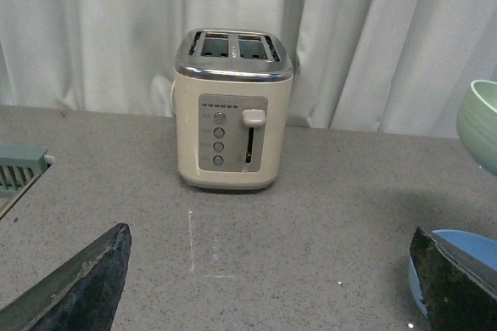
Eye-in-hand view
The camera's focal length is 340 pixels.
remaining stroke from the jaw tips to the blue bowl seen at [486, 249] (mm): 200
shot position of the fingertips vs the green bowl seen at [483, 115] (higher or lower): lower
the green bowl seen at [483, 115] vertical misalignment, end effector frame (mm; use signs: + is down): 44
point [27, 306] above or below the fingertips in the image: below
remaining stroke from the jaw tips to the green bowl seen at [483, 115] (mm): 223
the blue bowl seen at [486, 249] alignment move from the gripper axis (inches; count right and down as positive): [10.5, 7.5]
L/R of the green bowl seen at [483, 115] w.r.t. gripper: right
